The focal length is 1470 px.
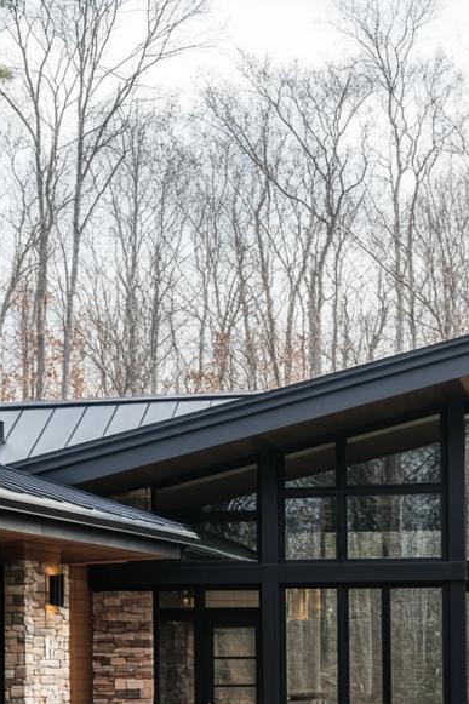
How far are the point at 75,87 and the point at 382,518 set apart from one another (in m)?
17.0

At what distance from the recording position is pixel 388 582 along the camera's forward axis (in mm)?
15920

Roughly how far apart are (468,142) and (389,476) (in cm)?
1688

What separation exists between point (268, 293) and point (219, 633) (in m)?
16.8

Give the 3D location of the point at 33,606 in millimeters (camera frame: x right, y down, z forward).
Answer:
(-1932, 2435, 13890)

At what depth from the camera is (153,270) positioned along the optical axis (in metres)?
32.9

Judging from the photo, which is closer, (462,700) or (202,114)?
(462,700)

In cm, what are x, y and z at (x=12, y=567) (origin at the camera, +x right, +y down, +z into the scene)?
(-213, 206, 1391)

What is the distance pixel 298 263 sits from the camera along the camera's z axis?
32578 millimetres

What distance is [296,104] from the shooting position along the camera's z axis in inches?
1288

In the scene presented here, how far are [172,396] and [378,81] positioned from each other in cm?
1424

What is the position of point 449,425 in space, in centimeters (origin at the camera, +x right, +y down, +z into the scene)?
(238, 83, 1643)

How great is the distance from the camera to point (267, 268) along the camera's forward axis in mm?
32857

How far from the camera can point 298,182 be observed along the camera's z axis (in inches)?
1283

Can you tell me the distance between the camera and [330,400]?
51.2ft

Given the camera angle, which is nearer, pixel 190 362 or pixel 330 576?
pixel 330 576

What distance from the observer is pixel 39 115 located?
101ft

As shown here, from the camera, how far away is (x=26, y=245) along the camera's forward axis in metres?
32.3

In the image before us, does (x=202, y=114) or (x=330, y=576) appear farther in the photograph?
(x=202, y=114)

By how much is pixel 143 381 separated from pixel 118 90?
621cm

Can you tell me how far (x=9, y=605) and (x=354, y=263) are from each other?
19.5m
